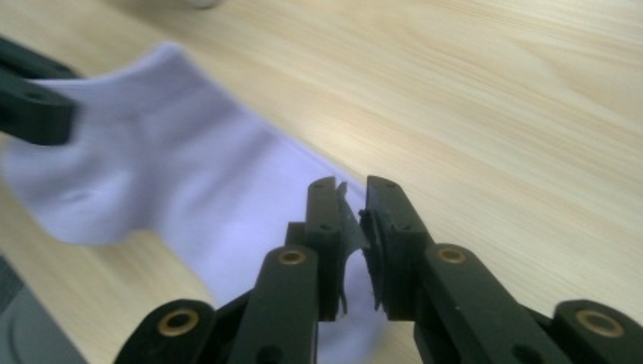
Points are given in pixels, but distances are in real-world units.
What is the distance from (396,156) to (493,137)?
4.6 centimetres

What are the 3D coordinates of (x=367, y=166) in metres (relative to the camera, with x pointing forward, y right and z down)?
(0.168, 0.024, -0.008)

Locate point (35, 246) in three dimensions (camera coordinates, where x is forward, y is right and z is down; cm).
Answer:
(20.4, -17.7, 4.0)

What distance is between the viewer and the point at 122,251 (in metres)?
0.187

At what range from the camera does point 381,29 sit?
19.3 centimetres

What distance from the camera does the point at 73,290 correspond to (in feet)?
0.614

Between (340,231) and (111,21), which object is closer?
(340,231)

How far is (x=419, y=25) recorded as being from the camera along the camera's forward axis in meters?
0.187

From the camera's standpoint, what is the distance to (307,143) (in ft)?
0.592

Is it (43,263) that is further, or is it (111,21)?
(111,21)

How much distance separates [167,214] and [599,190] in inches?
8.17

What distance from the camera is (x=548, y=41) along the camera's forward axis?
166mm

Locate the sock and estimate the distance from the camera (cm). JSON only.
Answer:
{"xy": [152, 175], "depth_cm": 16.9}

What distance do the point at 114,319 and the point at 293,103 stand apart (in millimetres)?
153

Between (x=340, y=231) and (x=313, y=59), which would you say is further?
(x=313, y=59)

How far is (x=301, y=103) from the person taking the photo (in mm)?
190

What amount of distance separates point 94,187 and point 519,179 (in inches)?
7.73

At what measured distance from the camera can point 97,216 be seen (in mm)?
157
